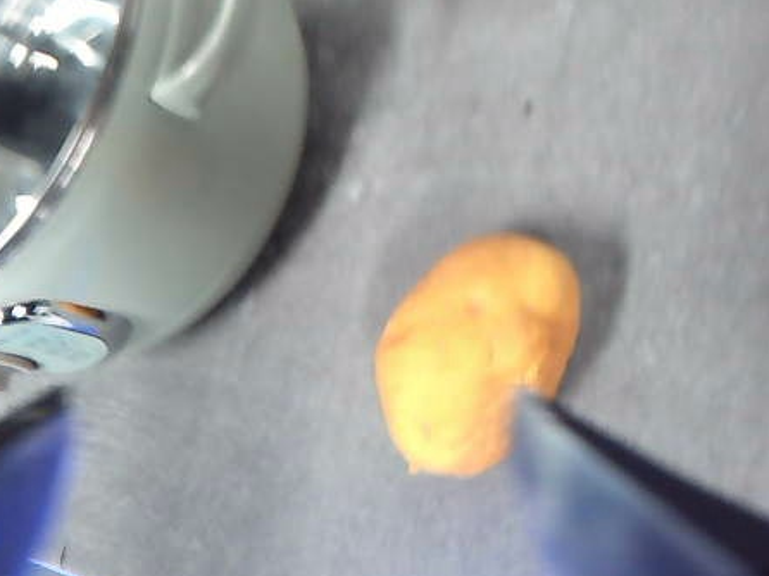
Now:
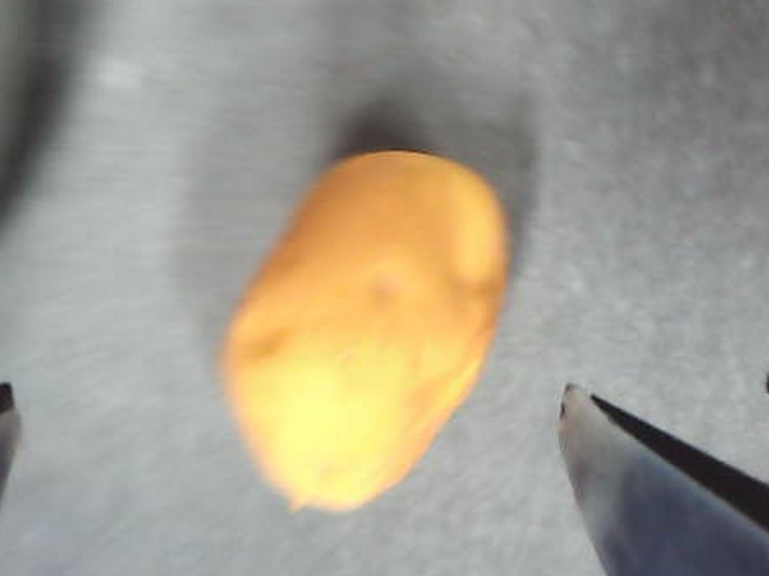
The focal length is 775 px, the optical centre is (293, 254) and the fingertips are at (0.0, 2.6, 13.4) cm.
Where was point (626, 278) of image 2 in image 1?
[689, 357]
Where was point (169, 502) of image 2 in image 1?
[338, 482]
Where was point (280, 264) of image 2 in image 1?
[414, 292]
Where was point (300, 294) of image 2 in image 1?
[421, 307]
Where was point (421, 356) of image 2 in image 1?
[493, 352]
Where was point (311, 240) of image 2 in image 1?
[435, 277]
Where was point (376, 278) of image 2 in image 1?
[471, 298]
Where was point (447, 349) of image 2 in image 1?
[511, 349]
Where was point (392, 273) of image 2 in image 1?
[482, 296]
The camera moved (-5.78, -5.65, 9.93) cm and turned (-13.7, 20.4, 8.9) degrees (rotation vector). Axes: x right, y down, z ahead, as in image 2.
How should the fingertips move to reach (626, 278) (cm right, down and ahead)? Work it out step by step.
Same point in image 1: (689, 357)
Lens distortion: small
Corrected for the turn = (689, 357) rotated by (13.7, -20.4, -8.9) degrees = (381, 132)
Disparity in x = 381 − 626 = -245 px
Pixels from centre = 381 − 293 = 88 px
Depth = (focal length × move right − pixels from centre × move ahead) / disparity = (775 × (-5.78) − 88 × 9.93) / (-245) = (-4479.5 − 873.84) / (-245) = -5353.34 / (-245) = 21.9 cm
Right of the camera = (x − centre x) × depth / focal length = (626 − 293) × 21.9 / 775 = 9.4 cm
Down from the camera = (y − centre y) × depth / focal length = (278 − 254) × 21.9 / 775 = 0.7 cm
From the fingertips = (right, down, depth) − fingertips = (9.4, 0.7, 21.9) − (0.0, 2.6, 13.4) = (9.4, -1.9, 8.5) cm
Between the fingers? no
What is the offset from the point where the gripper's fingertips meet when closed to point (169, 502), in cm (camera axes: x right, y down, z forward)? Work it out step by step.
Same point in image 1: (338, 482)
Lens distortion: small
Corrected for the turn = (338, 482) rotated by (13.7, -20.4, -8.9) degrees = (80, 306)
Disparity in y = 306 − 502 = -196 px
Pixels from centre = 306 − 254 = 52 px
Depth = (focal length × move down − pixels from centre × move ahead) / disparity = (775 × (-5.65) − 52 × 9.93) / (-196) = (-4378.75 − 516.36) / (-196) = -4895.11 / (-196) = 25.0 cm
Right of the camera = (x − centre x) × depth / focal length = (169 − 293) × 25.0 / 775 = -4.0 cm
Down from the camera = (y − centre y) × depth / focal length = (502 − 254) × 25.0 / 775 = 8.0 cm
From the fingertips = (right, down, depth) − fingertips = (-4.0, 8.0, 25.0) − (0.0, 2.6, 13.4) = (-4.0, 5.4, 11.6) cm
Between the fingers? no
